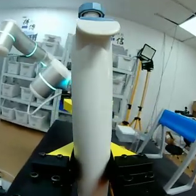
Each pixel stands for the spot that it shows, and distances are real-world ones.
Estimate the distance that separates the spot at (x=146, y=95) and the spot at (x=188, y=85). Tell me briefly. Roughly 1.34 m.
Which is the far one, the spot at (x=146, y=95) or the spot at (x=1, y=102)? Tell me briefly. the spot at (x=146, y=95)
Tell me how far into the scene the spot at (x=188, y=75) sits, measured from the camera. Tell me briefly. About 2.77 m from the camera.
